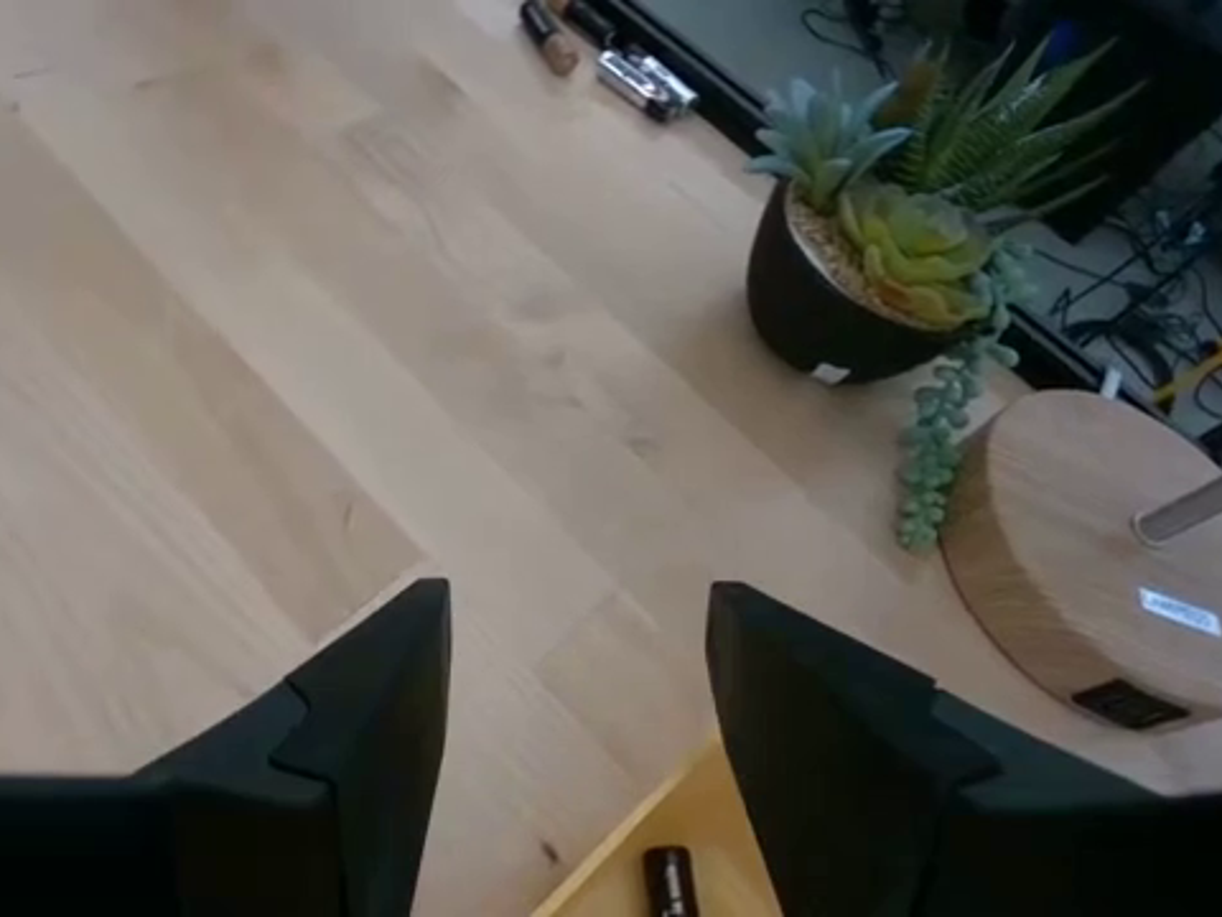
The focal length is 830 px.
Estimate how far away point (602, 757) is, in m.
0.26
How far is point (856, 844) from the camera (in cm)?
7.0
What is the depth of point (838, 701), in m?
0.07
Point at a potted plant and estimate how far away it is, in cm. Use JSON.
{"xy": [922, 166], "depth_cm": 32.2}
